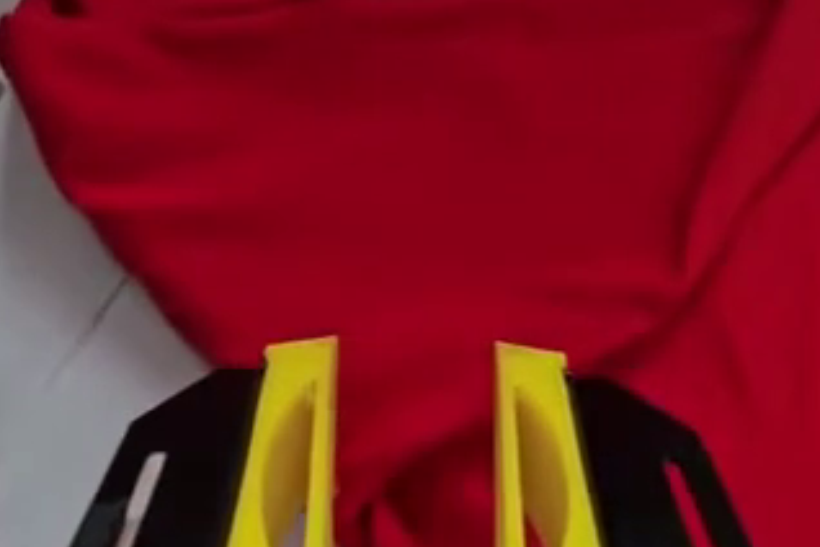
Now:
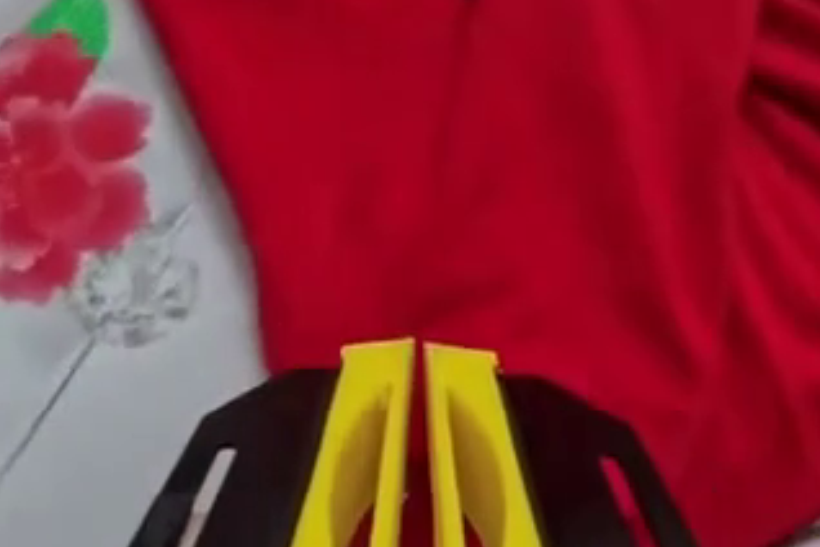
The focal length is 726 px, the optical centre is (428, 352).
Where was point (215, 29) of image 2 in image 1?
out of view
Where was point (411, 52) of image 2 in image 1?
out of view
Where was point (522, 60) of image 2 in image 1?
out of view
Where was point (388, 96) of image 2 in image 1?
out of view
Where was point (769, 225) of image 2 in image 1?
out of view
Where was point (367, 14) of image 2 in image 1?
out of view
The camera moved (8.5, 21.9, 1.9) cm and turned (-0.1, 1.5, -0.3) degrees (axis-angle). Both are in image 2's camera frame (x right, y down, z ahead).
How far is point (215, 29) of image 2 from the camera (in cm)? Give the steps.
Same point in image 1: out of view, so can't triangulate
Depth by eye ≈ 17.3 cm
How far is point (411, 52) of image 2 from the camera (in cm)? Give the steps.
Same point in image 1: out of view, so can't triangulate
Depth by eye ≈ 18.8 cm
